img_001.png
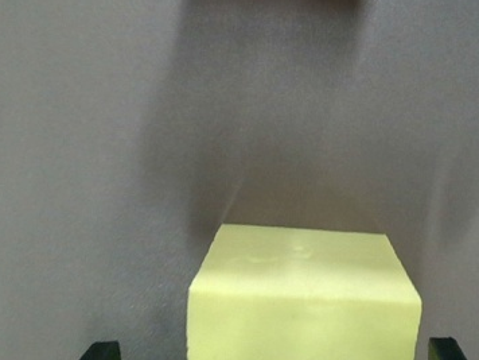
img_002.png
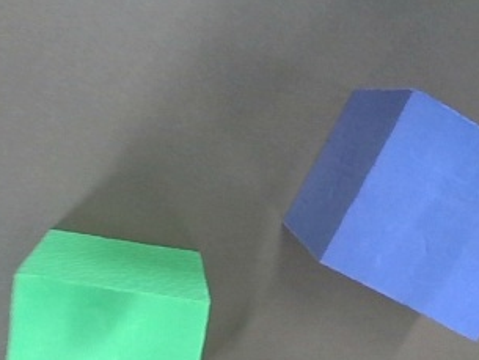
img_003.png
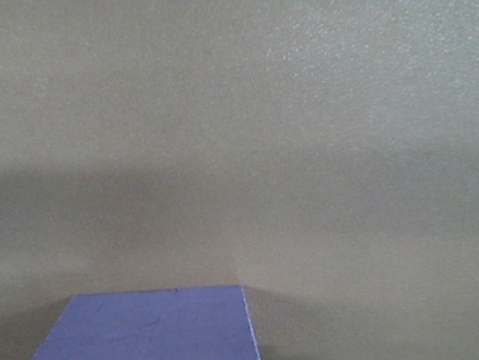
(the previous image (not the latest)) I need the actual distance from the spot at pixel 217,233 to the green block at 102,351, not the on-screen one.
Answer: approximately 3 inches
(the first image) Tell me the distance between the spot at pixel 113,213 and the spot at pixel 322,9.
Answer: approximately 4 inches
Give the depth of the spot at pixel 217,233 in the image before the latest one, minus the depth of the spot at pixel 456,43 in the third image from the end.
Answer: 3 inches
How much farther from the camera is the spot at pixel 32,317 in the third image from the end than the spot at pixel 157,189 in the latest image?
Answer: 2 inches
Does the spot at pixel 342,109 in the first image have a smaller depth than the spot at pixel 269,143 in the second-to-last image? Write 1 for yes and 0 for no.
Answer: 1
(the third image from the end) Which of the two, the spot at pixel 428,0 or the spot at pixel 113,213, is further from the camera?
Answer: the spot at pixel 113,213
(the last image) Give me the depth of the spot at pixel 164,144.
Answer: approximately 6 inches
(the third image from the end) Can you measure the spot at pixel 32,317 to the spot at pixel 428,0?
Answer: approximately 7 inches
